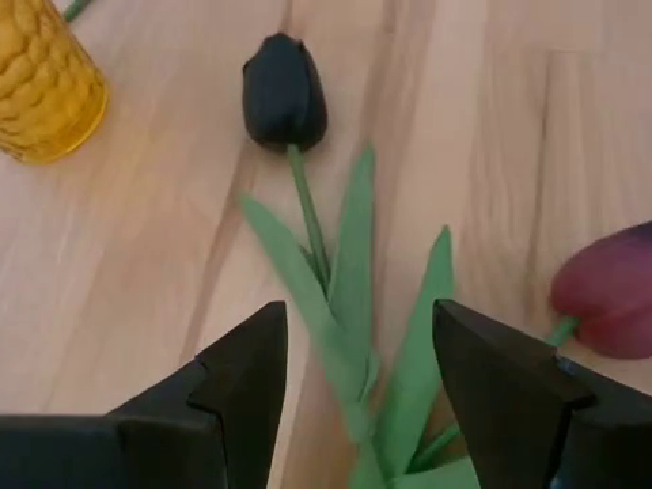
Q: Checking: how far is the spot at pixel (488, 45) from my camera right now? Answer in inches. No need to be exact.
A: About 8 inches.
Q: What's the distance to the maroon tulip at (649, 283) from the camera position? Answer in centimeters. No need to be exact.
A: About 12 centimeters.
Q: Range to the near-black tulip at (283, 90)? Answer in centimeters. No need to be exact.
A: About 16 centimeters.
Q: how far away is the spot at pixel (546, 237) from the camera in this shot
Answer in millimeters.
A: About 159 millimeters.
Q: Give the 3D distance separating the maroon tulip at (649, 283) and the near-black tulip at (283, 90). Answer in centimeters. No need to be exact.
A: About 13 centimeters.
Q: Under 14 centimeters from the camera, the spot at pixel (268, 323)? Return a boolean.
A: True
